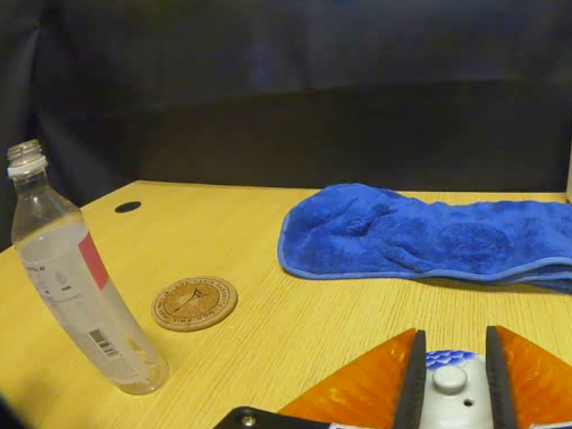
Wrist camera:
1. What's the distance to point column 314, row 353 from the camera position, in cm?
26 centimeters
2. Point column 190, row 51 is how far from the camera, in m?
0.59 meters
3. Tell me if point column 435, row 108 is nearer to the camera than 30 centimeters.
no
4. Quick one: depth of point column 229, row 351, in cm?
28 centimeters
